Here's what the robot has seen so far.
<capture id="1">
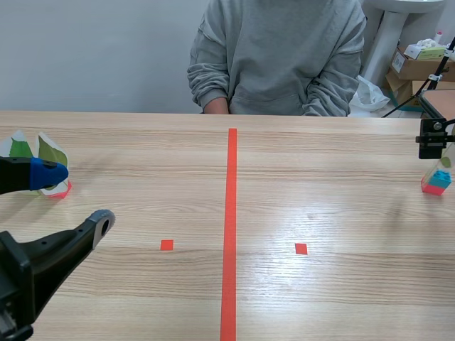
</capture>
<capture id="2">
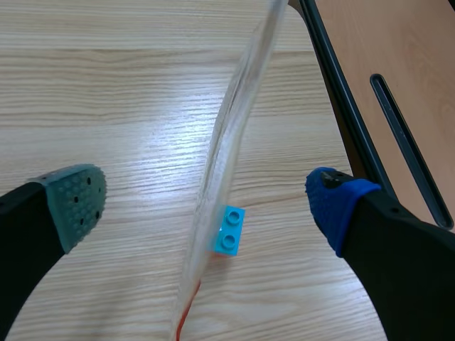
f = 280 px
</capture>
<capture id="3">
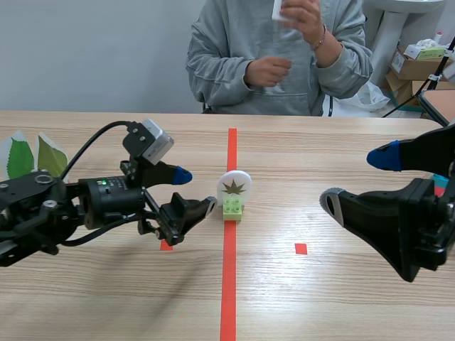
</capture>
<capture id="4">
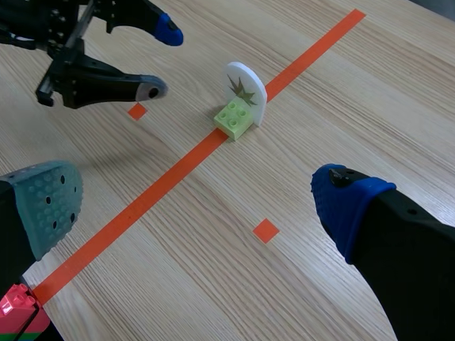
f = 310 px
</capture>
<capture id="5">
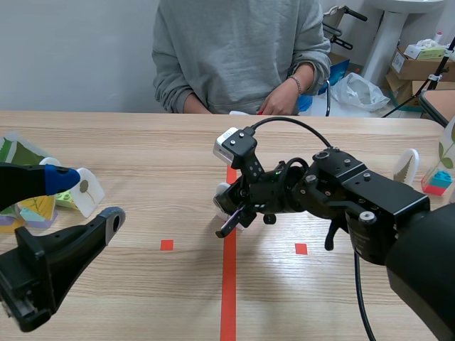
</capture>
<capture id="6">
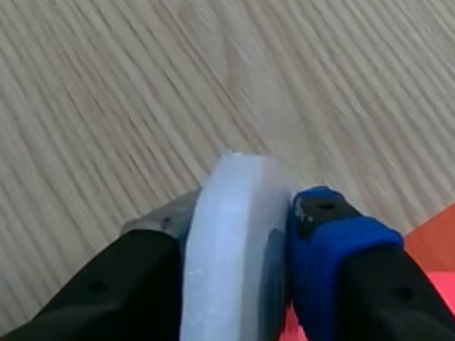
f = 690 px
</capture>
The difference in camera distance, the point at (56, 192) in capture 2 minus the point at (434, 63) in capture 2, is -10.7 inches.
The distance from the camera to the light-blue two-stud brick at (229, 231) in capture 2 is 7.4 inches.
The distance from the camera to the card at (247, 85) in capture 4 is 12.4 inches.
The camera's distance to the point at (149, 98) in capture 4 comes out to 11.1 inches.
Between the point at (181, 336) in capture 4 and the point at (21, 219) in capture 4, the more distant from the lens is the point at (181, 336) in capture 4.
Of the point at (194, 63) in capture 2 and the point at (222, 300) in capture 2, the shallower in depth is the point at (222, 300) in capture 2.
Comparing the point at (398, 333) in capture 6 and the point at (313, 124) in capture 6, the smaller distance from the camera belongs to the point at (398, 333) in capture 6.
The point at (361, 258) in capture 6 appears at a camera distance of 3.9 inches.
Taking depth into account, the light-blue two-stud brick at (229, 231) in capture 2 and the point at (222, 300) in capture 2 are 2.5 inches apart.
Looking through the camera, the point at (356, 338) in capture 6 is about 3.7 inches away.
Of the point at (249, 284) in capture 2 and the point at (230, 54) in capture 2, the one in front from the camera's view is the point at (249, 284) in capture 2.
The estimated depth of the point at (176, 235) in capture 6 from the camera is 4.3 inches.
